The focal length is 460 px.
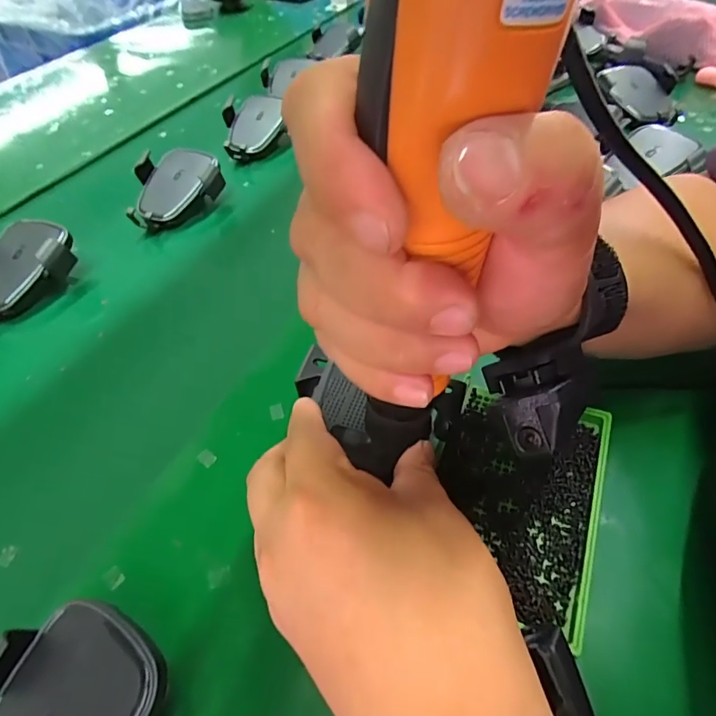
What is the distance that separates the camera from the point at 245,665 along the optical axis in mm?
230

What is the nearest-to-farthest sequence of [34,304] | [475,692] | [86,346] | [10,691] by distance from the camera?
1. [475,692]
2. [10,691]
3. [34,304]
4. [86,346]

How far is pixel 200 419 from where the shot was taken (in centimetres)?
56.1

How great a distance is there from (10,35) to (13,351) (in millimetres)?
1076

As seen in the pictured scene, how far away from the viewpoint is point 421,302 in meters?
0.120

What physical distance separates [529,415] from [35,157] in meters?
0.690

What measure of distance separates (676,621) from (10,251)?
56.8cm

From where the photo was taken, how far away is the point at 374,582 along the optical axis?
0.147m

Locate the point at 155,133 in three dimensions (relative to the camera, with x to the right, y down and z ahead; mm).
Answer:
(-278, -308, 632)

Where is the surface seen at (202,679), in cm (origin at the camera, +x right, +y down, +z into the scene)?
(-7.5, 15.5, 22.2)

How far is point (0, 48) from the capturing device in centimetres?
104.9

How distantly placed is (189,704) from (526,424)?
0.665ft

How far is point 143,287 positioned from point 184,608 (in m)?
0.360

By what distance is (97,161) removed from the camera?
596 mm

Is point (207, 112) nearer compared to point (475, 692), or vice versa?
point (475, 692)

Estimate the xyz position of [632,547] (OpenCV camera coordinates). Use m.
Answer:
(0.151, 0.104, 0.253)

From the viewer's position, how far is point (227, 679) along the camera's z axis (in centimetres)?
22.5

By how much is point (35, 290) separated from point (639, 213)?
47.4 cm

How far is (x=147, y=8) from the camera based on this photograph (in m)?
0.996

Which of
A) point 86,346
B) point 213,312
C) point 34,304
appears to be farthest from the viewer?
point 213,312

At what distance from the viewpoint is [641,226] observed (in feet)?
0.775

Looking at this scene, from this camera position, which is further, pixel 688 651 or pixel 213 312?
pixel 213 312

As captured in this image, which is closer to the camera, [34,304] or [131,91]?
[34,304]
